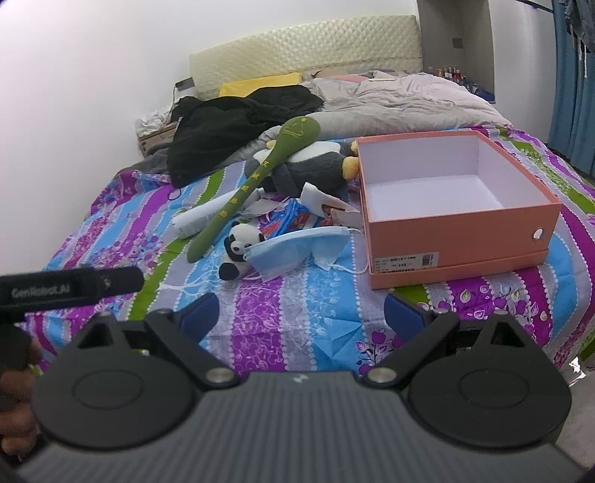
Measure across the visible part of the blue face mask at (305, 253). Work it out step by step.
Real span ≈ 16.2 cm
Edge pixels: (245, 258), (343, 250)
Span in pixels = √((343 - 245)² + (258 - 250)²) = 98 px
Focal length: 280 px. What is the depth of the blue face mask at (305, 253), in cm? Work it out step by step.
Depth = focal length · real span / span in pixels = 280 · 16.2 / 98 = 46.3 cm
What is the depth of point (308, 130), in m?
0.64
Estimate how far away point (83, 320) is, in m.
0.43
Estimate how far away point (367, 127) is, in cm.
81.9
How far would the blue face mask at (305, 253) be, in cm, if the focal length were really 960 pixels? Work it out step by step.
Depth = focal length · real span / span in pixels = 960 · 16.2 / 98 = 158.7 cm
